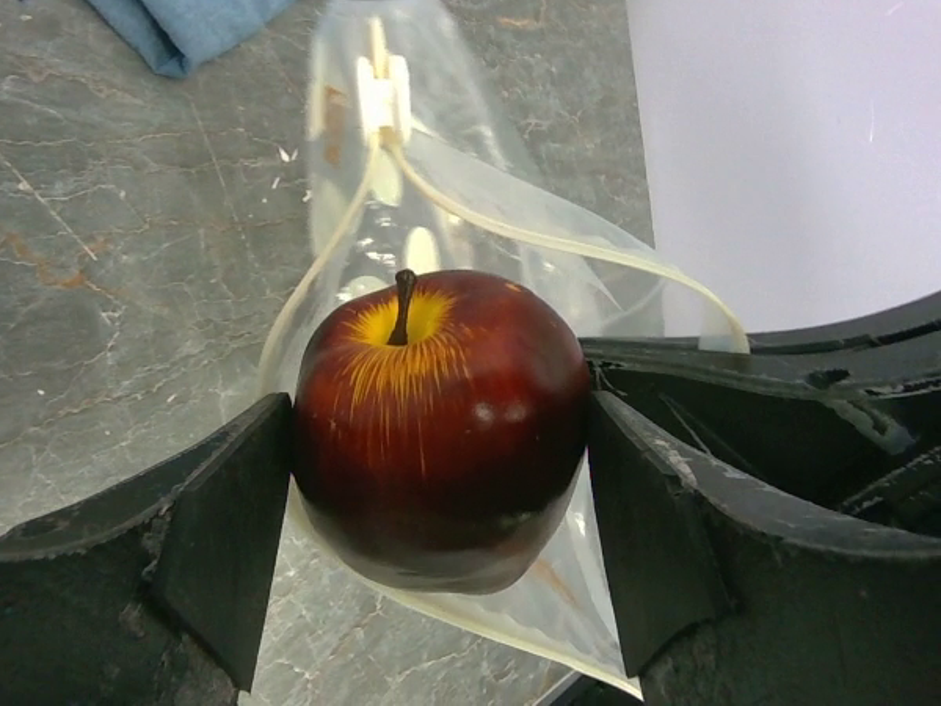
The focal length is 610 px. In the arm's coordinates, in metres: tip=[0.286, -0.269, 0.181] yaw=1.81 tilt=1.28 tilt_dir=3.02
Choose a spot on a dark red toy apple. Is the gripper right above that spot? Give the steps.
Dark red toy apple: pixel (439, 410)
Going straight down, the gripper lands at: (438, 407)
Gap right in the image ≈ -0.025 m
Gap up in the image ≈ -0.003 m
Image right, in the arm's axes = (cos(yaw), sin(yaw)) = (cos(1.81), sin(1.81)) = (-0.237, 0.972)
Image up, in the arm's axes = (-sin(yaw), cos(yaw)) = (-0.972, -0.237)
Move = gap right × image right + gap up × image up = -0.025 × (-0.237, 0.972) + (-0.003) × (-0.972, -0.237) = (0.009, -0.024) m
Goal = tip + move = (0.286, -0.269) + (0.009, -0.024) = (0.295, -0.293) m
Distance to move = √(0.009² + (-0.024)²) = 0.026 m
Lined up (within 0.02 m)? 0.026 ≥ 0.02, so no
